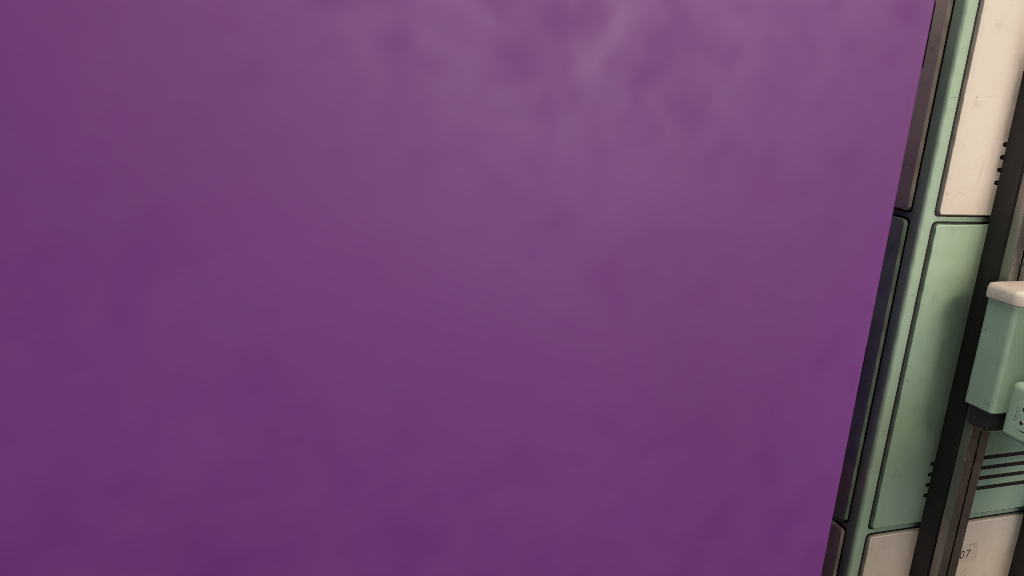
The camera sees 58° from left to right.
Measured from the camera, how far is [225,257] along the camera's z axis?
474 mm

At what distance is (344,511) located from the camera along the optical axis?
53.9cm

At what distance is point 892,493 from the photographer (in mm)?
866

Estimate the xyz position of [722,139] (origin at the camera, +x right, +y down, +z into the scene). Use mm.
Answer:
(128, -90, 563)

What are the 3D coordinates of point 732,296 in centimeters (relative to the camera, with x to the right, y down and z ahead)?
(14.2, 0.5, 59.8)

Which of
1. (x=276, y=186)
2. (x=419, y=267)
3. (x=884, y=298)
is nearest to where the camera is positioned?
(x=276, y=186)

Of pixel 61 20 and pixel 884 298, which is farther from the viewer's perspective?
pixel 884 298

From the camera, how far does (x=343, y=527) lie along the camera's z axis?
0.542 meters

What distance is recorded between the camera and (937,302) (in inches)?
32.22

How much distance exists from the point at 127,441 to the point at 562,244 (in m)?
0.259

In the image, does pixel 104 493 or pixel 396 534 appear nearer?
pixel 104 493

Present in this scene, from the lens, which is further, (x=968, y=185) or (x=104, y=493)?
(x=968, y=185)

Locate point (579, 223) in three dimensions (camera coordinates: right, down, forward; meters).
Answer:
(0.039, -0.038, 0.543)

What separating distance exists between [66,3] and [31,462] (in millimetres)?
225

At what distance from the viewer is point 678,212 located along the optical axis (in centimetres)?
56.6

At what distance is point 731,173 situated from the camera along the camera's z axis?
0.572 m

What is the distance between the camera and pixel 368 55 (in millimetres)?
472

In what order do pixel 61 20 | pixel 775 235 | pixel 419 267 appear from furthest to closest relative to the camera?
1. pixel 775 235
2. pixel 419 267
3. pixel 61 20

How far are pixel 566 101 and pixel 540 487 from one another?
24.0cm

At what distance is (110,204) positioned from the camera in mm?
447

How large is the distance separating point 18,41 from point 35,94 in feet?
0.078

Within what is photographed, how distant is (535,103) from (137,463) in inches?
11.27

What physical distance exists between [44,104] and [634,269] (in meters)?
0.329
